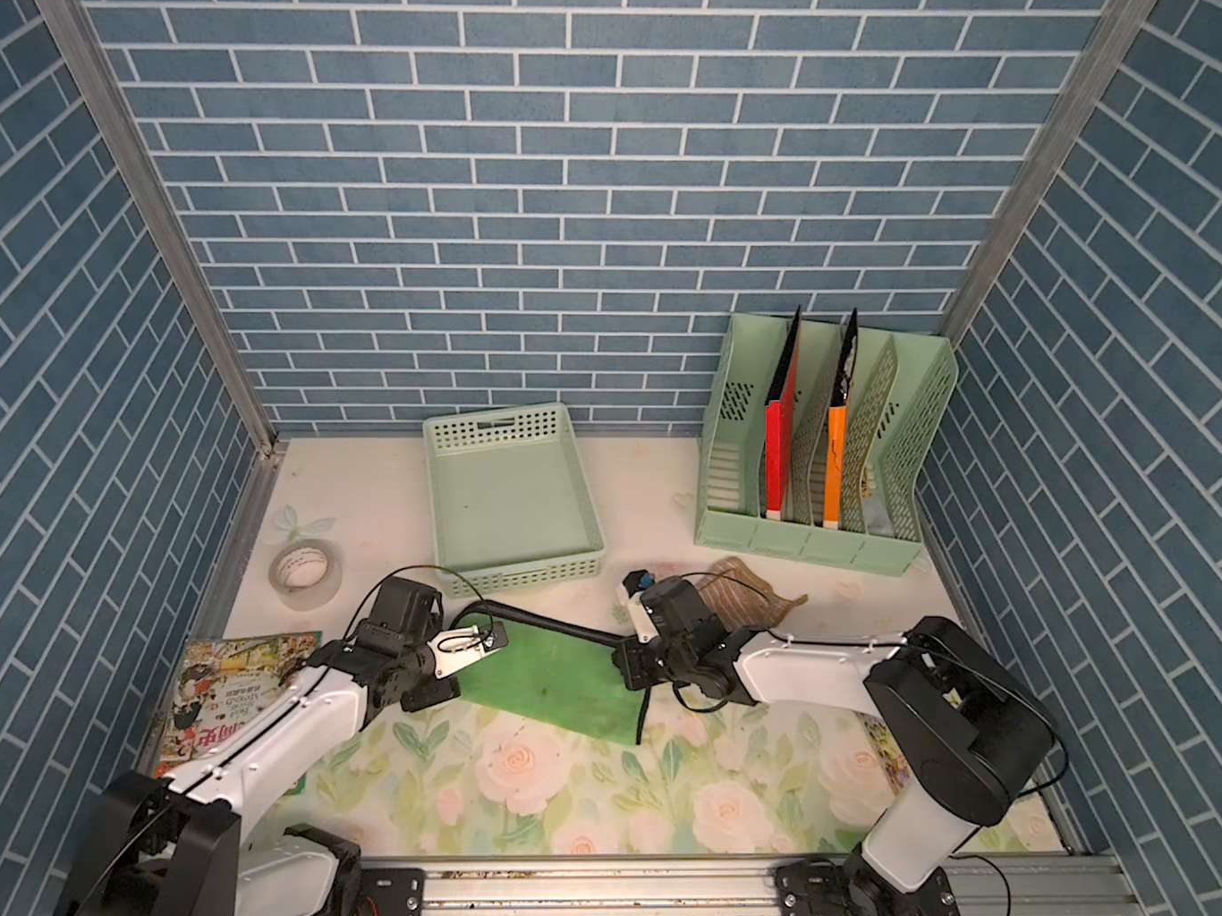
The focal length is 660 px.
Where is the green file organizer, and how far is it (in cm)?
(829, 430), 86.4 cm
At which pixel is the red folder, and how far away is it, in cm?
(777, 417), 88.0 cm
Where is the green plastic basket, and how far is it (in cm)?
(511, 507), 112.7 cm
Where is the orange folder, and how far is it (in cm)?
(839, 409), 84.9 cm
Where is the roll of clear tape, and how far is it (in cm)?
(307, 575), 103.0 cm
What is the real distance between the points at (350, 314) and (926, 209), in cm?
87.9
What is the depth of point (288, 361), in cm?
114.2
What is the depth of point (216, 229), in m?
0.954
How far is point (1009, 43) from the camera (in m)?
0.785
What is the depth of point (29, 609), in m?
0.706
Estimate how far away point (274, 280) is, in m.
1.021
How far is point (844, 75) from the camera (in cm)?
80.8
